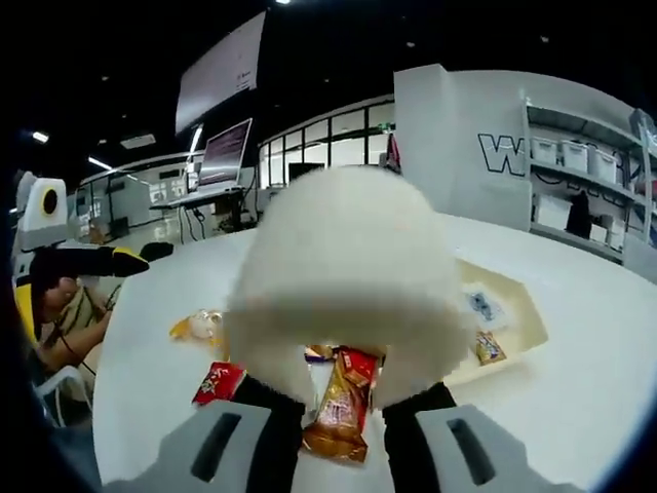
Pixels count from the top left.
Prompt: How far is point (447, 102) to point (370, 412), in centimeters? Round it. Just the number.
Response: 303

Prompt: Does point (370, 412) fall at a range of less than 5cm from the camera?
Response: No

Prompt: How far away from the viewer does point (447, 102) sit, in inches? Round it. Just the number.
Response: 77

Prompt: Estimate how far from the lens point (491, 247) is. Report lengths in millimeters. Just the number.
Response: 468

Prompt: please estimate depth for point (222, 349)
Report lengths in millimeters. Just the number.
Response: 153

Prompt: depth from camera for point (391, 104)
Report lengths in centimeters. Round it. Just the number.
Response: 298

